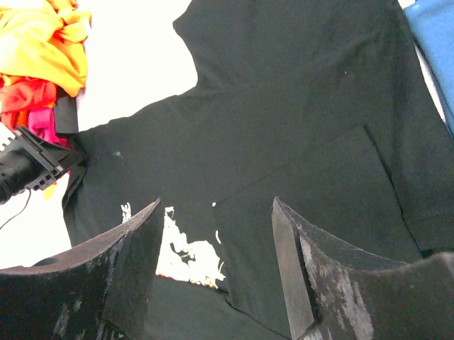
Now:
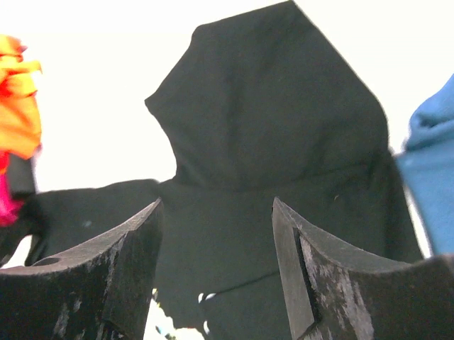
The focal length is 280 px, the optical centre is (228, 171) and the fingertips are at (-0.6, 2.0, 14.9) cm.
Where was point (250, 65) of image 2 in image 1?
out of view
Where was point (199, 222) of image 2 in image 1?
[216, 128]
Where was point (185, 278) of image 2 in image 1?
[200, 189]
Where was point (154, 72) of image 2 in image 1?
out of view
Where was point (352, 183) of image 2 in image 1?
[362, 55]
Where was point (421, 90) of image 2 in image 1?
out of view
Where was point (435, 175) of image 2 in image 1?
[442, 16]
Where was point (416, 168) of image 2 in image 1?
[423, 12]
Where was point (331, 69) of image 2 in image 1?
out of view
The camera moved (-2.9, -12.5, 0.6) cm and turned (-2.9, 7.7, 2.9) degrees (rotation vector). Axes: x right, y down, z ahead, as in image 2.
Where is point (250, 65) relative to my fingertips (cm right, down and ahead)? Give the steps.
In image 1: out of view, so can't triangulate
Depth ≈ 26.8 cm
Right of the camera = (x - centre x) * depth / focal length = (250 - 228) * 26.8 / 280 = 2.1 cm
Down from the camera = (y - centre y) * depth / focal length = (65 - 171) * 26.8 / 280 = -10.1 cm
Offset = (right, down, depth) - fingertips = (2.1, -10.1, 26.8) - (-0.6, 2.0, 14.9) = (2.7, -12.1, 11.9) cm
Between the fingers? no
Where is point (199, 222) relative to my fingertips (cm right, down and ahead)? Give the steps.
In image 1: (216, 128)
Lens distortion: small
Corrected for the turn = (216, 128) rotated by (2.9, -7.7, -2.9) degrees = (175, 114)
Shift in y = 114 - 222 = -108 px
Pixels from centre = 114 - 171 = -57 px
Depth = (focal length * move down - pixels from centre * move ahead) / shift = (280 * (-12.5) - (-57) * 0.6) / (-108) = (-3500 - (-34.2)) / (-108) = -3465.8 / (-108) = 32.1 cm
Right of the camera = (x - centre x) * depth / focal length = (199 - 228) * 32.1 / 280 = -3.3 cm
Down from the camera = (y - centre y) * depth / focal length = (222 - 171) * 32.1 / 280 = 5.8 cm
Offset = (right, down, depth) - fingertips = (-3.3, 5.8, 32.1) - (-0.6, 2.0, 14.9) = (-2.7, 3.8, 17.2) cm
Between the fingers? no
